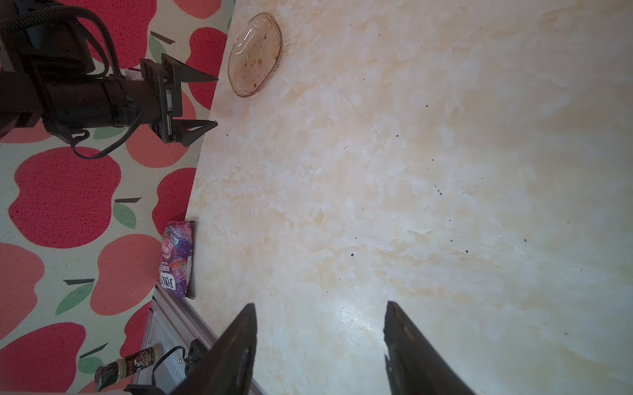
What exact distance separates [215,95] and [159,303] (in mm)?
498

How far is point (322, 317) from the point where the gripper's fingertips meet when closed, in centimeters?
23.7

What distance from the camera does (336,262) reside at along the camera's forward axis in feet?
0.993

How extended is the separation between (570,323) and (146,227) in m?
0.703

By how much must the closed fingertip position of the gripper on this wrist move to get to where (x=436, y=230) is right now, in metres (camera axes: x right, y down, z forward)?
(0.130, -0.011, 0.149)

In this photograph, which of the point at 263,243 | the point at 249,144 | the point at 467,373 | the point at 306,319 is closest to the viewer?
the point at 467,373

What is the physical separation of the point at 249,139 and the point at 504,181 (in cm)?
39.4

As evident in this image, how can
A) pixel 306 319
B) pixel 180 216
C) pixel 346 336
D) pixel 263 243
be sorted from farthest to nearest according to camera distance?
pixel 180 216, pixel 263 243, pixel 306 319, pixel 346 336

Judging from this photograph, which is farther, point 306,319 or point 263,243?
point 263,243

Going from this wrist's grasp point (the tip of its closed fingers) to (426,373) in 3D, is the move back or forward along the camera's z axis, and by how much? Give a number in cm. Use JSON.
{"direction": "back", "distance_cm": 3.2}

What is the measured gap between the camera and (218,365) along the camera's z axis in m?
0.065

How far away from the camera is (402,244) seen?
0.261m

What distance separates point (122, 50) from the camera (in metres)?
0.413

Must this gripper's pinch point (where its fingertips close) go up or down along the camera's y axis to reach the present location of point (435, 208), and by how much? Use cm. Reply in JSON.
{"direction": "up", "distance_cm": 3.4}

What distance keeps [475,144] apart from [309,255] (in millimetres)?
242

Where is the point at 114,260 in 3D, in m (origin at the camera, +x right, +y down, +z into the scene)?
(-0.452, 0.143, 0.493)

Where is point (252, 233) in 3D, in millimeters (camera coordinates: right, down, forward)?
(-117, 71, 399)

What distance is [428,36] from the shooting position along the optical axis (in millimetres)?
274

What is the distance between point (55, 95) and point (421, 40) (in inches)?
16.75

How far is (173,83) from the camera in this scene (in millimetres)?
308

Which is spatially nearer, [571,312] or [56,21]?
[571,312]

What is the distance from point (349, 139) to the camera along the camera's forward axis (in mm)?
316

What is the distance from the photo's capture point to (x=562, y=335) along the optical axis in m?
0.185

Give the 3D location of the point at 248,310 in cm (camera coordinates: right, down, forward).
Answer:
(-2.8, 4.6, 9.1)

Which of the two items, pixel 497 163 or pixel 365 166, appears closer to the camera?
pixel 497 163

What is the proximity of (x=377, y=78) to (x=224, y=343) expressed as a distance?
0.322 meters

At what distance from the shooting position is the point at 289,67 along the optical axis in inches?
15.78
